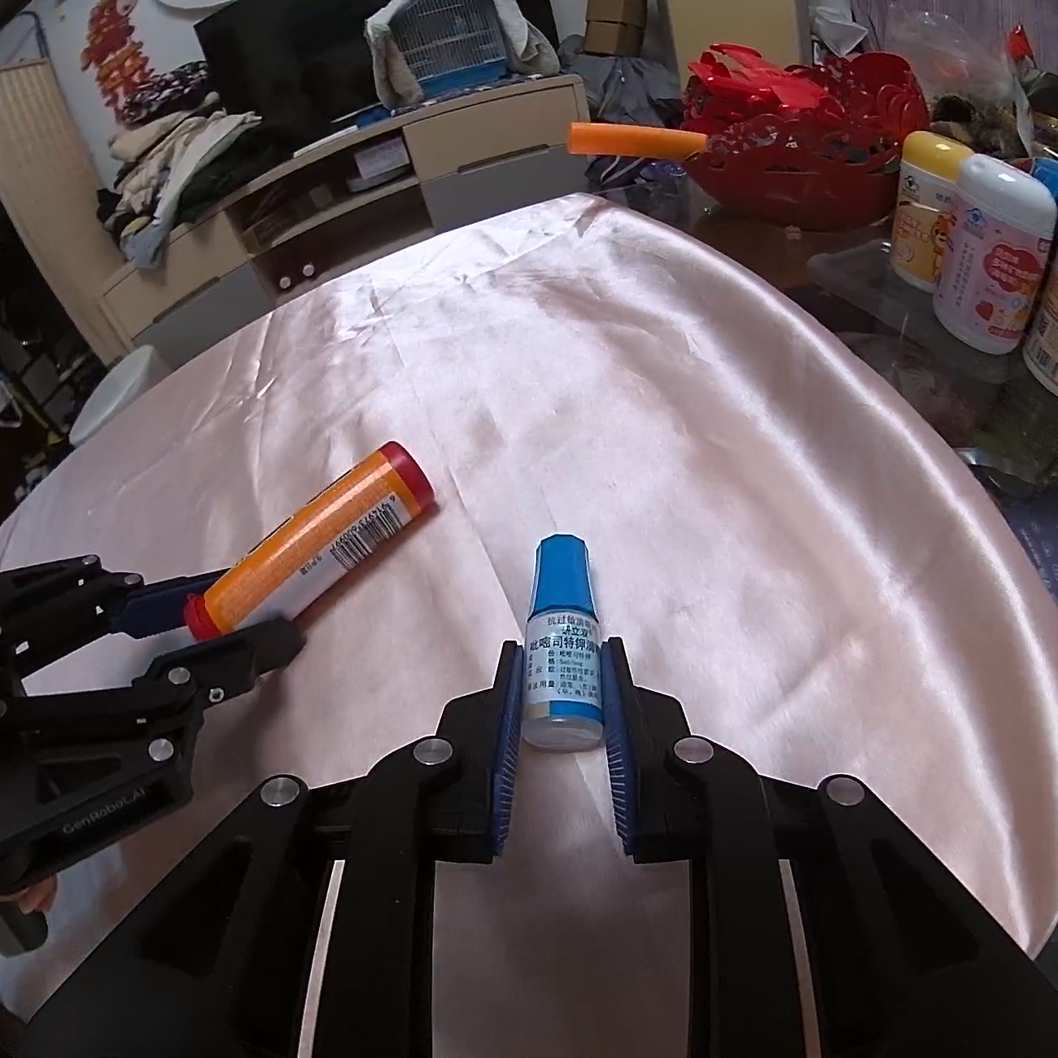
**To grasp the small blue-capped eye drop bottle, what opening width is needed?**
17 mm

